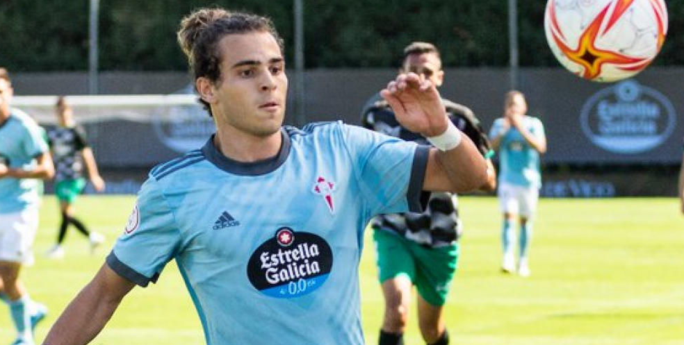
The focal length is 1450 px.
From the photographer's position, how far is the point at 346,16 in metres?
37.8

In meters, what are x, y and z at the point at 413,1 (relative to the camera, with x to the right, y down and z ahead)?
(1.87, -4.45, 37.57)

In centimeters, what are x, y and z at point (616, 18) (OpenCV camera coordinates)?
(131, -73, 686)

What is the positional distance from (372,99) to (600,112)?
4.91 m

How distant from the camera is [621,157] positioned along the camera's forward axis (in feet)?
103

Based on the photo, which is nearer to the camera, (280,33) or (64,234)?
(64,234)

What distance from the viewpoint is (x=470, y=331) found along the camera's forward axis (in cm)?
1269

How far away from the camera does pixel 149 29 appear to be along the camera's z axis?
39.0 m

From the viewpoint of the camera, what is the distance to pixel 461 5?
3710 cm

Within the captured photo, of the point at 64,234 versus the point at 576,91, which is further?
the point at 576,91

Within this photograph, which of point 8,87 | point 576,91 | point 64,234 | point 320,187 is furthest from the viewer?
point 576,91

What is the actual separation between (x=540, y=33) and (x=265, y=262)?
104ft

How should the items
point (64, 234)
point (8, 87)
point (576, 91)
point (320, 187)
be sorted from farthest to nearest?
point (576, 91) → point (64, 234) → point (8, 87) → point (320, 187)

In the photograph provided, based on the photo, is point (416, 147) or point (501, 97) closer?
point (416, 147)

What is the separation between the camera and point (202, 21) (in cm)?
480

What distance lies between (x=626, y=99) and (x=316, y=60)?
9.48 metres

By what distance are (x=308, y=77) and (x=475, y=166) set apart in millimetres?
28508

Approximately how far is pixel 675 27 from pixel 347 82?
8.47 m

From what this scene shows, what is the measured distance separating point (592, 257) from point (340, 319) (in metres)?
15.4

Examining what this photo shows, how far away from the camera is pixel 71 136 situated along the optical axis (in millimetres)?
21122

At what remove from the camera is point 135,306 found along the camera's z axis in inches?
574

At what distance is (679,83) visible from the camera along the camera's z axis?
1225 inches

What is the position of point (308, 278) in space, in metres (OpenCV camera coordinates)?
(-0.10, 0.34, 4.58)
